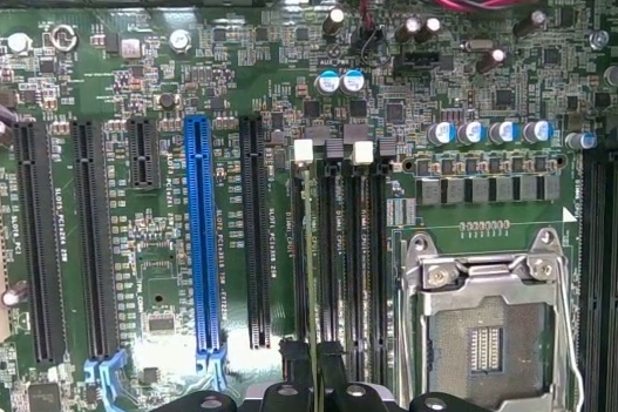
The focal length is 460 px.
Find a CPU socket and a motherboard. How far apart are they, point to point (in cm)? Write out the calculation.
CPU socket: pixel (486, 336), depth ≈ 19.6 cm
Motherboard: pixel (172, 197), depth ≈ 18.1 cm
Gap in the image plane ≈ 14.2 cm
Depth gap = 19.6 − 18.1 = 1.5 cm
Straight-line distance = √(gap in the image plane² + depth gap²) = √(14.2² + 1.5²) = 14.3 cm
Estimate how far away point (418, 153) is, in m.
0.19
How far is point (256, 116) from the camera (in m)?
0.18
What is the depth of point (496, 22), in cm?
18.7
